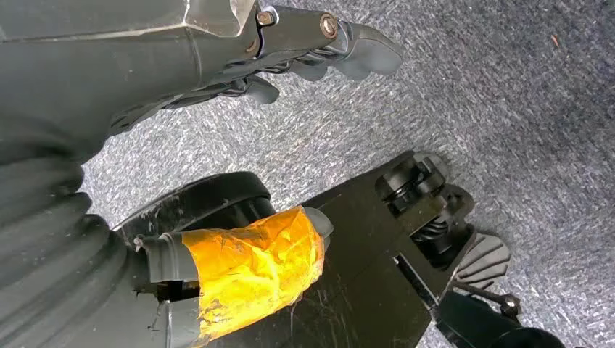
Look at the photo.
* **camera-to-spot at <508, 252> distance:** 0.86 m
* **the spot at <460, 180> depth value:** 0.87 m
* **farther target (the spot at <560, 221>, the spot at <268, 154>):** the spot at <268, 154>
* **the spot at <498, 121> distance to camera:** 0.82 m
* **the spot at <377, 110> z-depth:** 0.95 m
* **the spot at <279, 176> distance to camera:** 1.08 m
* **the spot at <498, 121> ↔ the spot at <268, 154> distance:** 0.70 m
